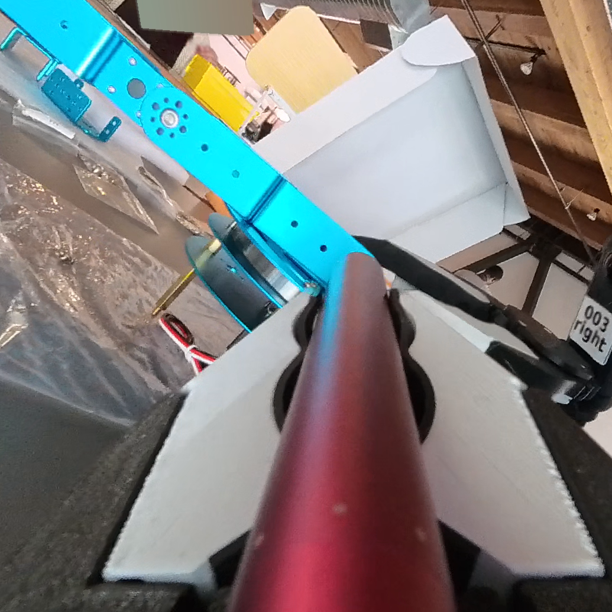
> how far apart point [291, 231] and the red screwdriver at [343, 540]
Reply in plain English.
The estimated distance from the red screwdriver at [343, 540] to point [291, 231] is 18.6 centimeters.
> I need to know: is the red screwdriver at [343, 540] nearer the camera than the blue metal arm assembly at [139, 96] is? (Y/N)
Y.
> what is distance of point [424, 353] to the camera
Reply in plain English.
Looking through the camera, point [424, 353] is about 10.1 centimeters away.
> Find the distance between point [291, 231] and the camera. Reply in plain English.
The camera is separated from point [291, 231] by 22.6 centimeters.
> Find which of point [332, 440] and point [84, 450] lies farther from the camera. Reply in plain English.
Of point [332, 440] and point [84, 450], the one sitting further away is point [84, 450].
